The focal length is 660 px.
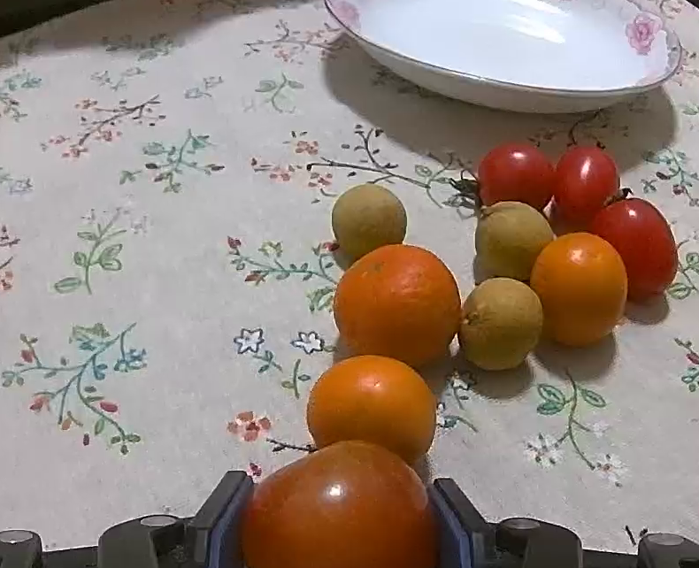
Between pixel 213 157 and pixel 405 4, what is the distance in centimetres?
16.3

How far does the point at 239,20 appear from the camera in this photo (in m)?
0.362

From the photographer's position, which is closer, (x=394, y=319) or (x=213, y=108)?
(x=394, y=319)

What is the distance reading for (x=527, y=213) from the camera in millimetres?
213

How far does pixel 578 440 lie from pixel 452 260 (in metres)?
0.078

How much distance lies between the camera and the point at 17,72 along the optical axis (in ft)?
1.058

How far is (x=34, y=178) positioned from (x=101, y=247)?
0.198 ft

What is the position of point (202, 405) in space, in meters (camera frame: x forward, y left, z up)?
(0.185, 0.042, -0.035)

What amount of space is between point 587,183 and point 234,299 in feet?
0.440

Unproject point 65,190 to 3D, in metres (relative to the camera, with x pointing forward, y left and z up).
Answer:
(0.251, 0.116, 0.040)

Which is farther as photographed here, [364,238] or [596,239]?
[364,238]

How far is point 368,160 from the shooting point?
0.883ft

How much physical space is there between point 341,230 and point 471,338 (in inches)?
2.35

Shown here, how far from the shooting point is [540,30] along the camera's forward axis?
1.142 ft

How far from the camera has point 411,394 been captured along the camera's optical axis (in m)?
0.162

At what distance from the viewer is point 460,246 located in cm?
23.6

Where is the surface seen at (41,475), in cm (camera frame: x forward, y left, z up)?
(16.4, 8.6, -5.2)

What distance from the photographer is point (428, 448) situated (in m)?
0.167

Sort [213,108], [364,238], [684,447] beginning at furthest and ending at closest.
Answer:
1. [213,108]
2. [364,238]
3. [684,447]

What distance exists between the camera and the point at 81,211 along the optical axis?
24.3 centimetres

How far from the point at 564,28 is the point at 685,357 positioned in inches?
8.90

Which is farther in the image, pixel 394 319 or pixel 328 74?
pixel 328 74

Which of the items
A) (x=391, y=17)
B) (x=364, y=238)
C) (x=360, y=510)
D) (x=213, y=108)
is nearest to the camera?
(x=360, y=510)
